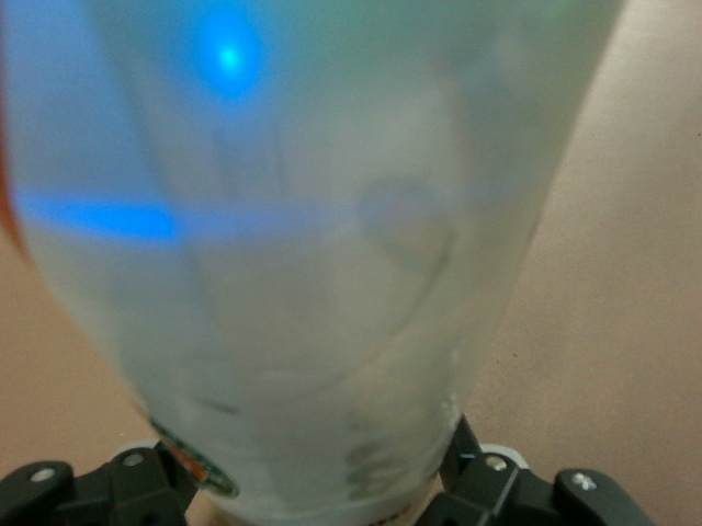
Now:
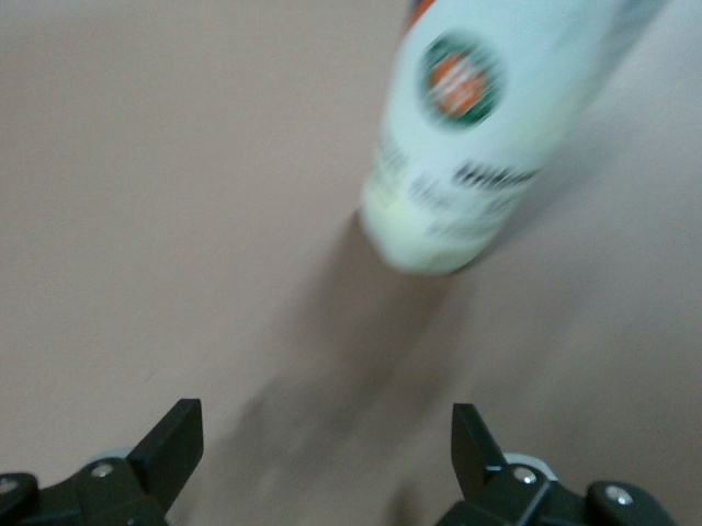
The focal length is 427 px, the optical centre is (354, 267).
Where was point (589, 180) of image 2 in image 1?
[565, 347]
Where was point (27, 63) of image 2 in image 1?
out of view
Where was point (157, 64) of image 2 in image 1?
[5, 316]
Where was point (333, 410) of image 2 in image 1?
out of view
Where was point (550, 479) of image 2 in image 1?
on the gripper
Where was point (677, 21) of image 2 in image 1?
[601, 128]
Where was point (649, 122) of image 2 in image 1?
[614, 247]
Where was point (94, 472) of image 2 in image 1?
on the gripper
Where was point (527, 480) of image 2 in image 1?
on the gripper
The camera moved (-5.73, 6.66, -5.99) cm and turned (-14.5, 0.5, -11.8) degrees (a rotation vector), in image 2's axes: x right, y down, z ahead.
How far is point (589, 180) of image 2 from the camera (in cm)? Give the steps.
Same point in image 1: (565, 347)
Lens distortion: small
With the camera's turn undone = (565, 347) rotated by (14.5, -0.5, 11.8) degrees = (546, 278)
Shift in y = 278 - 180 = 98 px
Pixels from centre = 278 - 267 = 11 px
Depth = (focal length * move down - pixels from centre * move ahead) / shift = (427 * 6.66 - 11 * (-5.99)) / 98 = (2843.82 - (-65.89)) / 98 = 2909.71 / 98 = 29.7 cm
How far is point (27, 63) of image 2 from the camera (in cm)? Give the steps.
Same point in image 1: out of view, so can't triangulate
Depth: about 27.1 cm
